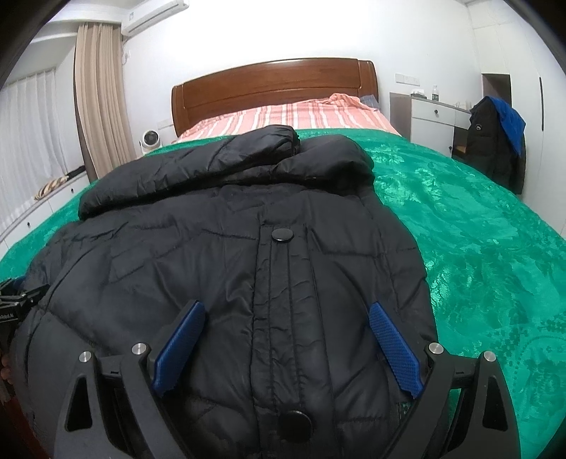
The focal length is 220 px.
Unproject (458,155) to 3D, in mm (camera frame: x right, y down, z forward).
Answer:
(1346, -690, 1216)

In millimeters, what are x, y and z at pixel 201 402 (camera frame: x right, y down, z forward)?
(-36, 68, 69)

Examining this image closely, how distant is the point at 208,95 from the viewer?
1.576m

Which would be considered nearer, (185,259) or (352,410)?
(352,410)

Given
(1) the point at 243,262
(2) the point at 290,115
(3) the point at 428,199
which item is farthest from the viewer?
(2) the point at 290,115

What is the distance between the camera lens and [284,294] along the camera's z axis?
0.113 m

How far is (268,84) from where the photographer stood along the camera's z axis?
4.839 feet

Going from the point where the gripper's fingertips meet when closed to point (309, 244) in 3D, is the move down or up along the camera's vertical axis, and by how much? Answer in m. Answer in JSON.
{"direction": "up", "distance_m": 0.036}

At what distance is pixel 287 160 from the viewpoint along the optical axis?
225 millimetres

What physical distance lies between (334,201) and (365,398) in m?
0.154

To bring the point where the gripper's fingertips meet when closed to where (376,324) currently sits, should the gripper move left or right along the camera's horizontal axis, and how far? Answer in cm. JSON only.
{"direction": "right", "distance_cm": 4.2}

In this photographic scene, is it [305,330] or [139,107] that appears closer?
[305,330]

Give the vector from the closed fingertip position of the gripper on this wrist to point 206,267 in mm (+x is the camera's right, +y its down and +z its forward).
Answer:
(-53, -21, 6)

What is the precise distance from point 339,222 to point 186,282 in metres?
0.116

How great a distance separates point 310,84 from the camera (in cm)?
144.1

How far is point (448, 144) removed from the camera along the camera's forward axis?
1233 millimetres

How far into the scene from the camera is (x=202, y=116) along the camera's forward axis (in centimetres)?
168.0

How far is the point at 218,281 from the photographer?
126mm

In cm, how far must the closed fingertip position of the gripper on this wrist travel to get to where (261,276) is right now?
2.4

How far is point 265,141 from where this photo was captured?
234mm

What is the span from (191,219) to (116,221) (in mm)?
129

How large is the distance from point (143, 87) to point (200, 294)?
9.057 ft

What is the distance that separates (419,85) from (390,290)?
7.381 ft

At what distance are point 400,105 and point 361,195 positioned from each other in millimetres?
1767

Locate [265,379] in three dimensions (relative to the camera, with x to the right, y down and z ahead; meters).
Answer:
(-0.009, 0.058, 0.081)

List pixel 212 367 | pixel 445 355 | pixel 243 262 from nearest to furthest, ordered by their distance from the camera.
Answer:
pixel 445 355 < pixel 212 367 < pixel 243 262

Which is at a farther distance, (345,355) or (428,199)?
(428,199)
